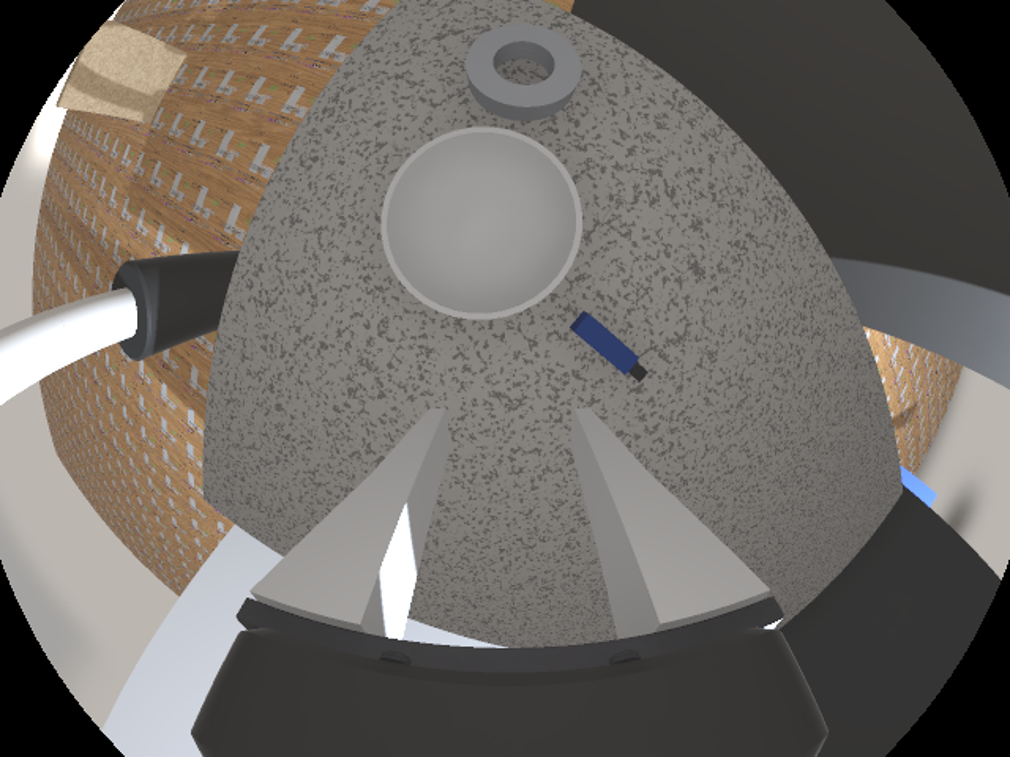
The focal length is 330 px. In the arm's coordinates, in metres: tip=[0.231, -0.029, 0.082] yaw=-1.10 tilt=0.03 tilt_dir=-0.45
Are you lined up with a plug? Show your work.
Plug: pixel (608, 346)
Where the gripper would land: (506, 371)
Error right in the image: about 0.055 m
Error up in the image: about 0.018 m
Image right, in the arm's axes = (cos(yaw), sin(yaw)) = (cos(-1.10), sin(-1.10)) = (0.454, -0.891)
Image up, in the arm's axes = (-sin(yaw), cos(yaw)) = (0.891, 0.454)
Move = error right * image right + error up * image up = 0.055 * (0.454, -0.891) + 0.018 * (0.891, 0.454) = (0.041, -0.041) m
New position = tip + move = (0.231, -0.029) + (0.041, -0.041) = (0.272, -0.070) m
Distance to move = sqrt(0.041^2 + (-0.041)^2) = 0.058 m
Lined up (within 0.02 m)? 0.058 >= 0.02, so no
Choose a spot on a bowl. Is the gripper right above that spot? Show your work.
Bowl: pixel (482, 223)
Where the gripper would land: (506, 371)
Error right in the image: about -0.012 m
Error up in the image: about 0.084 m
Image right, in the arm's axes = (cos(yaw), sin(yaw)) = (cos(-1.10), sin(-1.10)) = (0.454, -0.891)
Image up, in the arm's axes = (-sin(yaw), cos(yaw)) = (0.891, 0.454)
Move = error right * image right + error up * image up = -0.012 * (0.454, -0.891) + 0.084 * (0.891, 0.454) = (0.069, 0.049) m
New position = tip + move = (0.231, -0.029) + (0.069, 0.049) = (0.300, 0.020) m
Distance to move = sqrt(0.069^2 + 0.049^2) = 0.085 m
Lined up (within 0.02 m)? 0.085 >= 0.02, so no
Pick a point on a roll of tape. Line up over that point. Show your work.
Roll of tape: pixel (532, 49)
Where the gripper would land: (506, 371)
Error right in the image: about 0.016 m
Error up in the image: about 0.190 m
Image right, in the arm's axes = (cos(yaw), sin(yaw)) = (cos(-1.10), sin(-1.10)) = (0.454, -0.891)
Image up, in the arm's axes = (-sin(yaw), cos(yaw)) = (0.891, 0.454)
Move = error right * image right + error up * image up = 0.016 * (0.454, -0.891) + 0.190 * (0.891, 0.454) = (0.177, 0.072) m
New position = tip + move = (0.231, -0.029) + (0.177, 0.072) = (0.408, 0.043) m
Distance to move = sqrt(0.177^2 + 0.072^2) = 0.191 m
Lined up already (within 0.02 m)? 0.191 >= 0.02, so no
